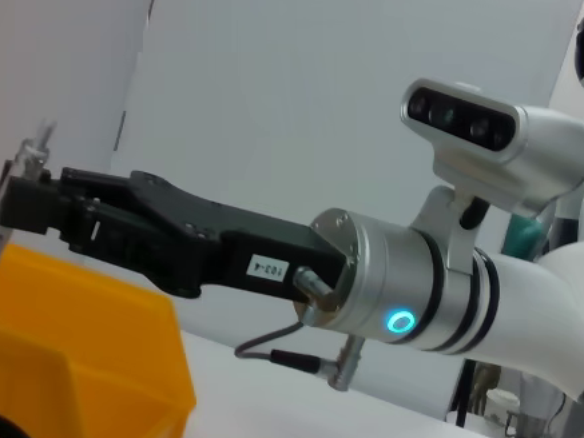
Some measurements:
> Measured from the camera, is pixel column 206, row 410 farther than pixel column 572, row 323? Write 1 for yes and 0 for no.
1
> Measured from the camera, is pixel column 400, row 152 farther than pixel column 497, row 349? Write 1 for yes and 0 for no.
1
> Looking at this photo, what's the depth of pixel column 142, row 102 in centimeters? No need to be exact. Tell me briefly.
Pixel column 142, row 102 appears at a camera distance of 84 centimeters.
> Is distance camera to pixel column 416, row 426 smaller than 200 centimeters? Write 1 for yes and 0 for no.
1
